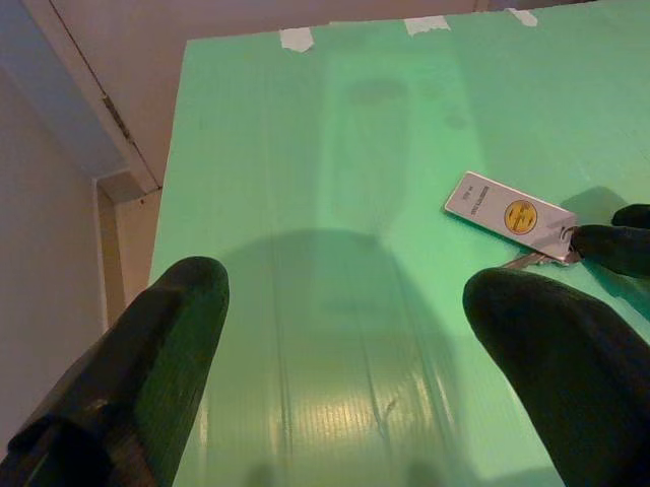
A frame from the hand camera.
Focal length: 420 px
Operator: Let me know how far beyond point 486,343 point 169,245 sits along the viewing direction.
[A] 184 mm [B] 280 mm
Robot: [A] 184 mm
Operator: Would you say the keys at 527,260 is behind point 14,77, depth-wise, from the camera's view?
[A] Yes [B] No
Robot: [B] No
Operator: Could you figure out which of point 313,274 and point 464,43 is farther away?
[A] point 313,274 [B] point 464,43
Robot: [B] point 464,43
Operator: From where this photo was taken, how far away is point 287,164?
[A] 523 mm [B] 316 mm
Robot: [B] 316 mm
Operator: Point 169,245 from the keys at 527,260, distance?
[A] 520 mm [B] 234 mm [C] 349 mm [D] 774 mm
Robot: [B] 234 mm
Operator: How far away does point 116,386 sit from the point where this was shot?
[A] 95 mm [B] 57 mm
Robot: [B] 57 mm
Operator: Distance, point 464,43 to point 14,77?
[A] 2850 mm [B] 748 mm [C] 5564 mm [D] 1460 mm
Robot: [B] 748 mm
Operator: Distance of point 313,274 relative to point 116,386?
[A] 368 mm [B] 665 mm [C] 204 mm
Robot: [C] 204 mm
